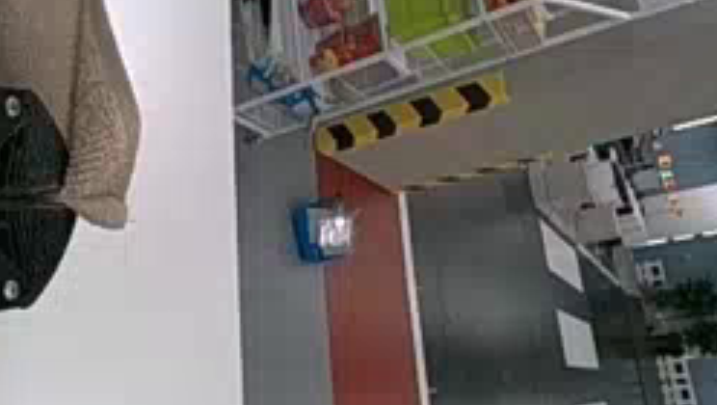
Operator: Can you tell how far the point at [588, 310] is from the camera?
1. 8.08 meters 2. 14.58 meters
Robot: 1
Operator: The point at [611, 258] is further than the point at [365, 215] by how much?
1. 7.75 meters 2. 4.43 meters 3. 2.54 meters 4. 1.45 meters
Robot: 1
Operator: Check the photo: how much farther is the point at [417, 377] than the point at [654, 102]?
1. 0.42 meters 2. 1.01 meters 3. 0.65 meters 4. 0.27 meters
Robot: 3
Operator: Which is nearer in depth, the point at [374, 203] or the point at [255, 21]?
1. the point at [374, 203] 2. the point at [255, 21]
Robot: 2
